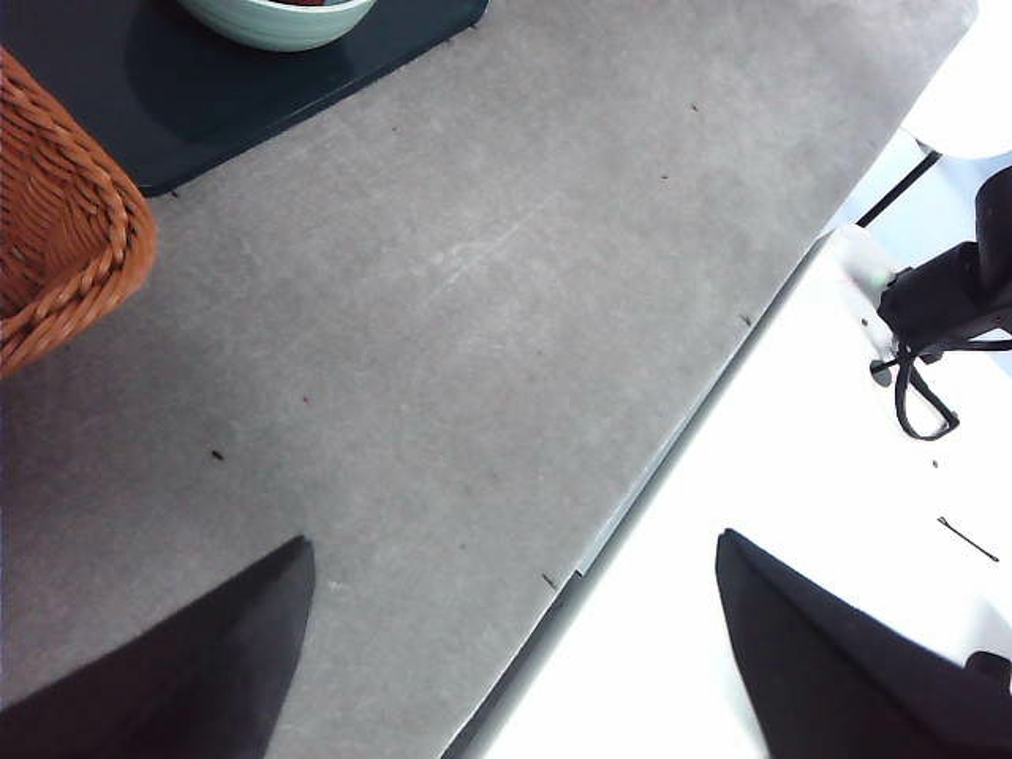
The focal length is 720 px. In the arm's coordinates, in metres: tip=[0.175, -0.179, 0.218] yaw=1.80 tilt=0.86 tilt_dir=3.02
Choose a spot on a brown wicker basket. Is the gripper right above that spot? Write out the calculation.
Brown wicker basket: pixel (75, 220)
Going straight down, the gripper lands at: (342, 649)
Gap right in the picture ≈ -0.117 m
Gap up in the picture ≈ 0.136 m
Picture right, in the arm's axes = (cos(yaw), sin(yaw)) = (cos(1.80), sin(1.80)) = (-0.227, 0.974)
Picture up, in the arm's axes = (-sin(yaw), cos(yaw)) = (-0.974, -0.227)
Move = gap right * picture right + gap up * picture up = -0.117 * (-0.227, 0.974) + 0.136 * (-0.974, -0.227) = (-0.106, -0.145) m
New position = tip + move = (0.175, -0.179) + (-0.106, -0.145) = (0.069, -0.324) m
Length of the move = sqrt((-0.106)^2 + (-0.145)^2) = 0.180 m
Lined up (within 0.02 m)? 0.180 >= 0.02, so no
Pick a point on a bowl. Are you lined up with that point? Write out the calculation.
Bowl: pixel (264, 24)
Going straight down, the gripper lands at: (342, 649)
Gap right in the picture ≈ -0.068 m
Gap up in the picture ≈ 0.258 m
Picture right, in the arm's axes = (cos(yaw), sin(yaw)) = (cos(1.80), sin(1.80)) = (-0.227, 0.974)
Picture up, in the arm's axes = (-sin(yaw), cos(yaw)) = (-0.974, -0.227)
Move = gap right * picture right + gap up * picture up = -0.068 * (-0.227, 0.974) + 0.258 * (-0.974, -0.227) = (-0.236, -0.125) m
New position = tip + move = (0.175, -0.179) + (-0.236, -0.125) = (-0.061, -0.304) m
Length of the move = sqrt((-0.236)^2 + (-0.125)^2) = 0.267 m
Lined up (within 0.02 m)? 0.267 >= 0.02, so no
